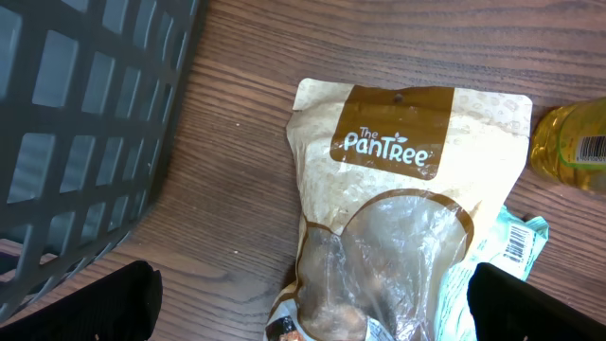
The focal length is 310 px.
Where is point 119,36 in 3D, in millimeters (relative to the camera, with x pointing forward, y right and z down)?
(135, -82, -60)

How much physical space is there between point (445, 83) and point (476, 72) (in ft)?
0.082

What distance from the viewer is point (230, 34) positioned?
247 millimetres

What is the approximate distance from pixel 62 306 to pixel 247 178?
0.624 ft

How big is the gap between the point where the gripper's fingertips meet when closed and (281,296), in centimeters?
16.9

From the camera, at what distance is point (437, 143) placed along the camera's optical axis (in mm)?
190

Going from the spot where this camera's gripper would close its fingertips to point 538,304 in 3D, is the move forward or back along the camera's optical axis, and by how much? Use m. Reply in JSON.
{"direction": "back", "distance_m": 0.029}

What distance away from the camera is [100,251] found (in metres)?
0.181

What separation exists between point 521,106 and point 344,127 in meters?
0.109

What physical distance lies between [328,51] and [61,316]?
23.0cm

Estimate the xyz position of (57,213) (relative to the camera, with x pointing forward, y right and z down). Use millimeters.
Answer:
(128, -104, 18)

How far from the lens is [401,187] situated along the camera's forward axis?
19.9 centimetres

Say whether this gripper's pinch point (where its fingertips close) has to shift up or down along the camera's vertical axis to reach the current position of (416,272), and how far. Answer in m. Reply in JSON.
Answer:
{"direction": "down", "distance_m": 0.027}

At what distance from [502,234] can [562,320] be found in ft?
0.594

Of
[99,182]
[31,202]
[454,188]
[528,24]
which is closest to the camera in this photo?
[31,202]

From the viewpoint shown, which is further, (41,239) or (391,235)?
(391,235)

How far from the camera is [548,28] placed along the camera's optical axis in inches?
9.09

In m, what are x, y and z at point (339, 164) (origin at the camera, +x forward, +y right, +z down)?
(0.209, 0.023, -0.005)

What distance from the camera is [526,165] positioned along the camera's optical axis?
0.777 ft

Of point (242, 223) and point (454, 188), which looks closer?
point (454, 188)

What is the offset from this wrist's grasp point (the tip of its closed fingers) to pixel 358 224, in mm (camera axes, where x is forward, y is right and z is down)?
(101, 35, 0)

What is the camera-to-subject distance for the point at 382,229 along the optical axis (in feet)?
0.635

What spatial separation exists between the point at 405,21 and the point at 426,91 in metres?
0.069

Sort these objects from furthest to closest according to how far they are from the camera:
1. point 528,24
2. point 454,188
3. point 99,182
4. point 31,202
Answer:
point 528,24 > point 454,188 > point 99,182 > point 31,202

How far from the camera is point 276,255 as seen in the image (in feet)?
0.838

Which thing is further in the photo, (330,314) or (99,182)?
(330,314)

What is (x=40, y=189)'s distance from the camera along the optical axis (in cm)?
11.6
